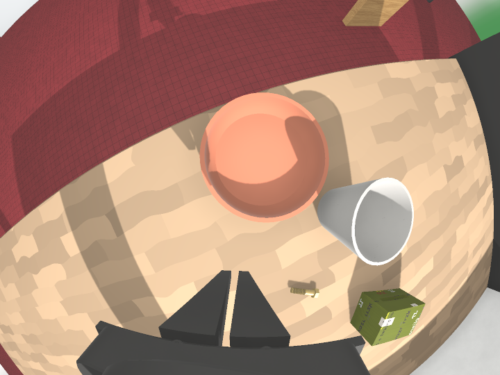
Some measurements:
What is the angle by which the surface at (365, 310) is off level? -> 90 deg.
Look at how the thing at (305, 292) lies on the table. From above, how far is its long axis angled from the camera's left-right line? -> 17 deg.
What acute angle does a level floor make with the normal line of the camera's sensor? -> 84 deg.
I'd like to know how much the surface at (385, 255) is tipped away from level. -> 82 deg.
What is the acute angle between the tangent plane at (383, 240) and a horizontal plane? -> 83 deg.
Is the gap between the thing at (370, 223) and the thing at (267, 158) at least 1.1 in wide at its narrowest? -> No.
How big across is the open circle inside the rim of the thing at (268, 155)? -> 4.8 in.
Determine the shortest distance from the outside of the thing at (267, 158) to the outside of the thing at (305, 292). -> 3.9 in.
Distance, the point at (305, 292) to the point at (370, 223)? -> 4.6 in.
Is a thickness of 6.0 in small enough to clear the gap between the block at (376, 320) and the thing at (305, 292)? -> No.
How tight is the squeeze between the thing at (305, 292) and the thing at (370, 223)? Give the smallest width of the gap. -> 3.0 in.
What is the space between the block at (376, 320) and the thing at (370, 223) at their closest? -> 4.1 in.
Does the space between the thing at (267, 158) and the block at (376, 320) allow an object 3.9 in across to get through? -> Yes.
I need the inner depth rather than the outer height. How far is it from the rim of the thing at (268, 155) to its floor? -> 1.2 in.
